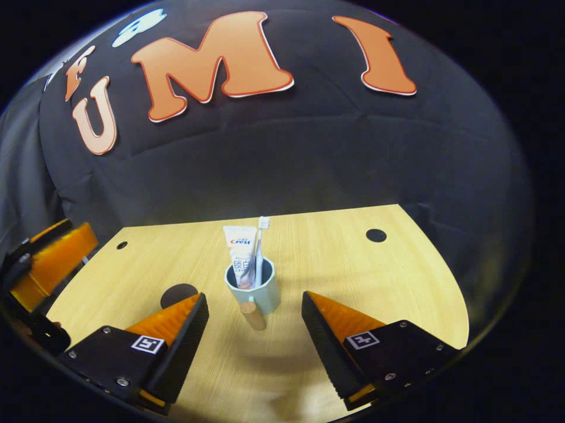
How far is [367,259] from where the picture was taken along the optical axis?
0.348m

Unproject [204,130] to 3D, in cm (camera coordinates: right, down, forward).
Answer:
(-17.4, -21.9, 37.9)

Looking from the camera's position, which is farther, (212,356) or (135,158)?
(135,158)

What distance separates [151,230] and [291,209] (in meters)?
0.512

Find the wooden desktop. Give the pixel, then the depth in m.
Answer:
[342, 270], 0.336 m

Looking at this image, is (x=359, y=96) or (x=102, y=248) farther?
(x=102, y=248)

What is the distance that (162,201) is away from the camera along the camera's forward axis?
0.529m

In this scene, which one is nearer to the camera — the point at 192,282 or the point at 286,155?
the point at 192,282

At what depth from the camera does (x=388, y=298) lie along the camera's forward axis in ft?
0.837

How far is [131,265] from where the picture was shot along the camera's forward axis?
1.301 feet

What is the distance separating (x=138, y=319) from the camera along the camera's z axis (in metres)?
0.235

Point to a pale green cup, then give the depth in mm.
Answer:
(253, 294), 230 mm

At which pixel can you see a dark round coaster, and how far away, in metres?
(179, 294), 0.312 metres

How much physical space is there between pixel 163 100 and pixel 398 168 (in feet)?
2.014

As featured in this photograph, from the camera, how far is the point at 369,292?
278 millimetres

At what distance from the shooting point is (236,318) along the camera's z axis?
0.862ft

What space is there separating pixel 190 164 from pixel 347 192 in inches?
16.71

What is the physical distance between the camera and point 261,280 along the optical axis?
0.254 metres

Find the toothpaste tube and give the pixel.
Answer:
(240,252)

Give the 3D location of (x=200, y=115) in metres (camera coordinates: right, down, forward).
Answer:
(-0.176, -0.255, 0.352)
